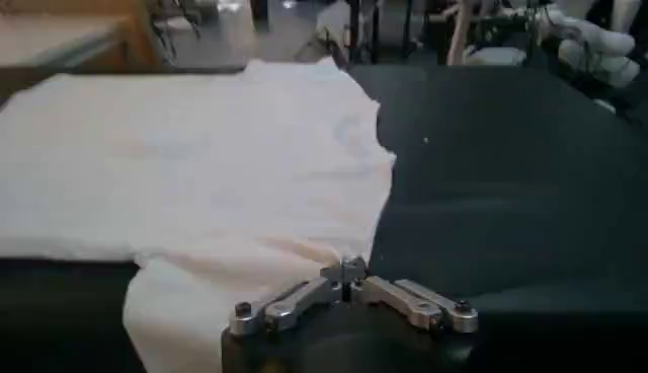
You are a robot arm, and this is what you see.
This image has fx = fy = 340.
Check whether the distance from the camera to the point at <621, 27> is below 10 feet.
yes

